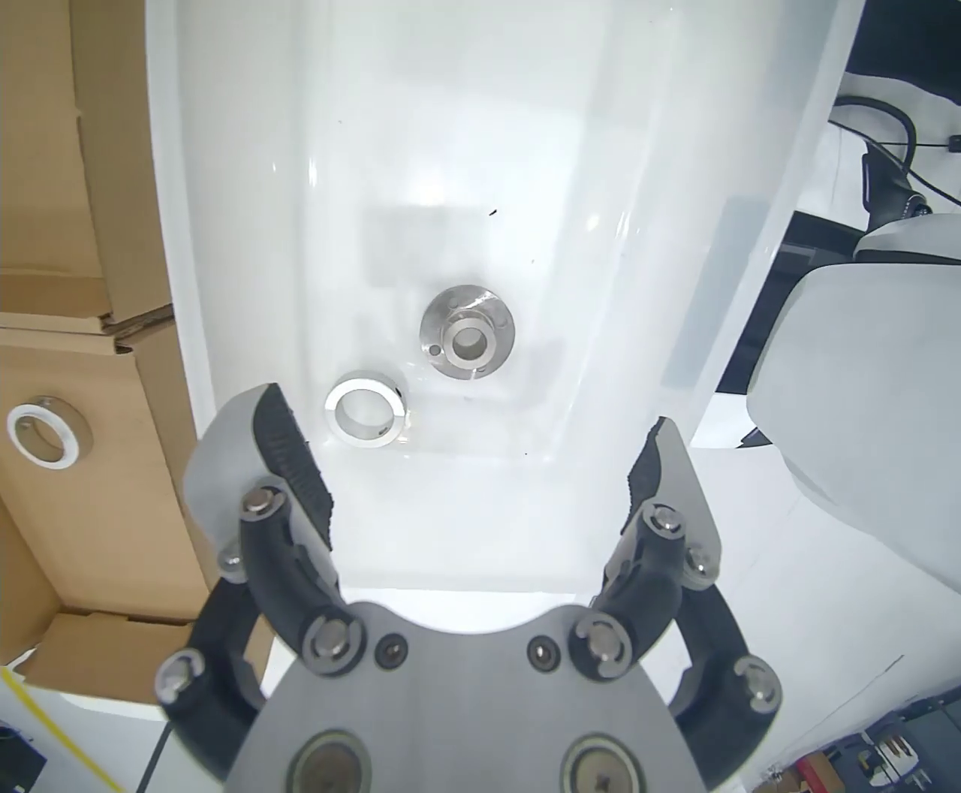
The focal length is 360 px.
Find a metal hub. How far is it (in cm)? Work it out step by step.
Position in the image: (465, 326)
Edge pixels: (420, 331), (514, 331)
Size in pixels = 514 - 420 = 94 px
Real size ≈ 5.5 cm
Distance = focal length × real size / size in pixels = 360 × 5.5 / 94 = 21.1 cm
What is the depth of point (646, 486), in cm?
10.0
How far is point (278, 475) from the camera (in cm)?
9.1
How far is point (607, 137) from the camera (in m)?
0.18
